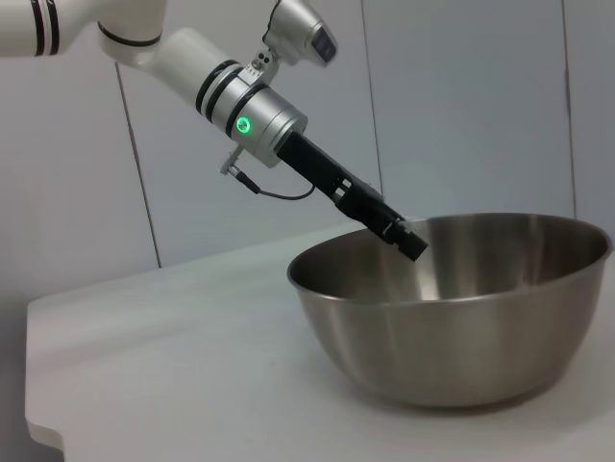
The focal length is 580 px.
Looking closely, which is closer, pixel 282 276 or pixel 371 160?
pixel 282 276

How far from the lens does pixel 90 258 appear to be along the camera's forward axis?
874 mm

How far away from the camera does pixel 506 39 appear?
2.332 feet

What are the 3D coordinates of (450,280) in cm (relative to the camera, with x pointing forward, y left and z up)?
(50.1, -11.7, -4.1)

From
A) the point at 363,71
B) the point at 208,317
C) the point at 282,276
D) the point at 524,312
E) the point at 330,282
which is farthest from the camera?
the point at 363,71

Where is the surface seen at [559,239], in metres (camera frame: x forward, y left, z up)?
(0.435, -0.182, -0.005)

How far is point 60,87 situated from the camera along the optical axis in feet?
2.722

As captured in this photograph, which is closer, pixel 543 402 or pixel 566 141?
pixel 543 402

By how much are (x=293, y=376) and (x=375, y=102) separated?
25.65 inches

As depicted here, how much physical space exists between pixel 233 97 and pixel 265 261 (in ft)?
1.305

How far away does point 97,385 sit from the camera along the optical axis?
0.496 metres

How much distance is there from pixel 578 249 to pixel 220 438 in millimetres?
280

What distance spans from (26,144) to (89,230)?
0.480 ft

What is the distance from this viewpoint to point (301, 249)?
0.897 meters

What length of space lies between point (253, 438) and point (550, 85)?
0.520 metres

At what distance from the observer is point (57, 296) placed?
821 millimetres

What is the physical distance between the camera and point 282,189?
3.190 feet

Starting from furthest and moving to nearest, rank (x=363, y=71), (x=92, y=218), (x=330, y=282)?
(x=363, y=71)
(x=92, y=218)
(x=330, y=282)

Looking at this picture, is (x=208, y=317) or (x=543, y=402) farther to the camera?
(x=208, y=317)

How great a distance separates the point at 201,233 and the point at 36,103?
0.298 m

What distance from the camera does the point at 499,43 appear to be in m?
0.724

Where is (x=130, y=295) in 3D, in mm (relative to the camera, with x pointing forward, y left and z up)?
(768, 242, -82)

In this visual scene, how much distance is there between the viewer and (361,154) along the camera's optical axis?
1.019m
